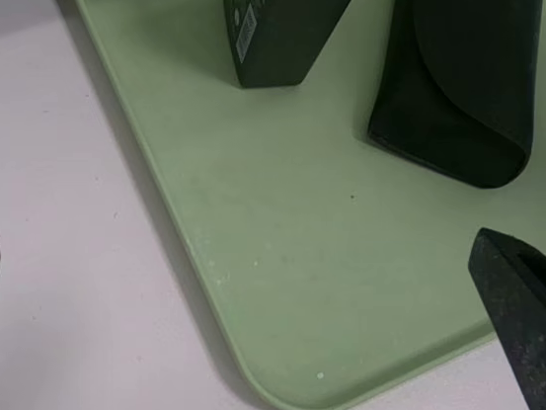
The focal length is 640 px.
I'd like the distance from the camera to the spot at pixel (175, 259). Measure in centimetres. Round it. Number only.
29
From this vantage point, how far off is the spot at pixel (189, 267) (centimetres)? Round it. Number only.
29
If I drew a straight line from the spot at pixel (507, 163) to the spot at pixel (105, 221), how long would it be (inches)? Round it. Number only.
7
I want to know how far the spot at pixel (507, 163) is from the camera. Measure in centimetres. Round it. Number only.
31
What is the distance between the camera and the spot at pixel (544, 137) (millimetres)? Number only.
358
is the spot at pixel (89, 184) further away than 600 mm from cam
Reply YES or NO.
NO
